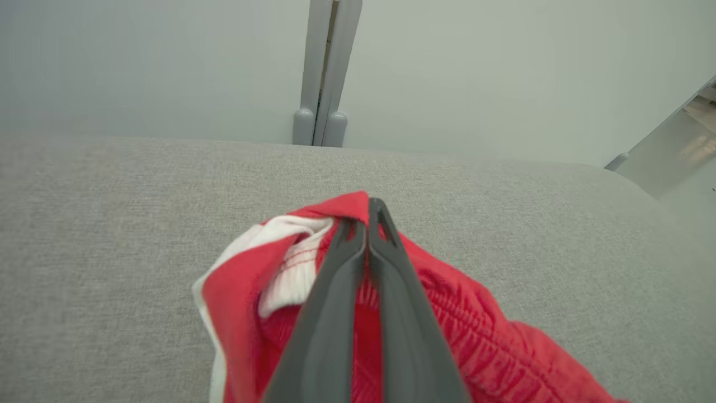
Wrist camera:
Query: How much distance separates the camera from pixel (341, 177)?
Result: 0.256m
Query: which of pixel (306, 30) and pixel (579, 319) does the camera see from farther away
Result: pixel (306, 30)
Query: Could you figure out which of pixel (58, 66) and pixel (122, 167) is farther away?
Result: pixel (58, 66)
